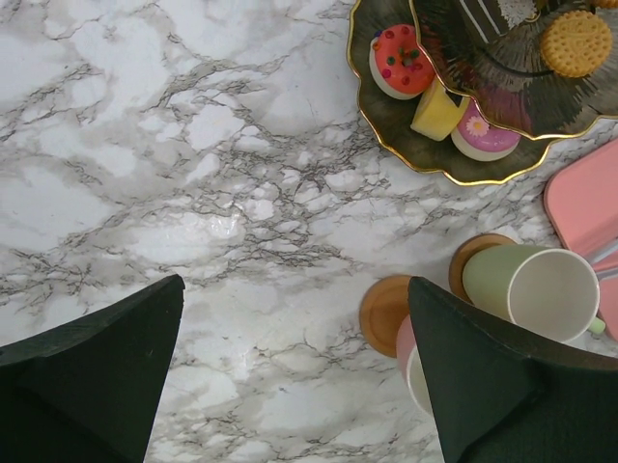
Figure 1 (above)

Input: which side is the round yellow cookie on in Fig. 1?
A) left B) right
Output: B)
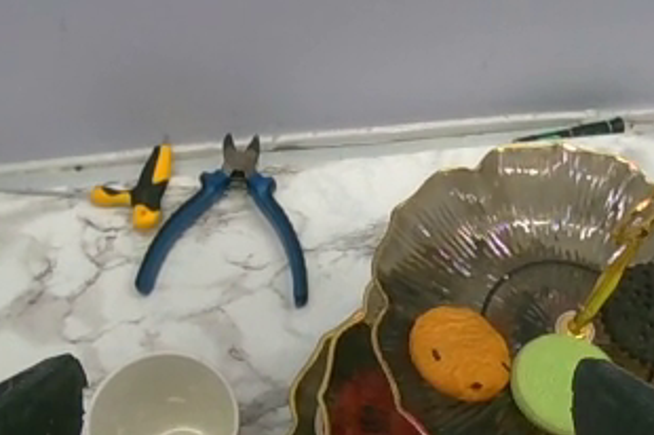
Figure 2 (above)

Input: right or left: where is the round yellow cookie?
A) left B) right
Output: B)
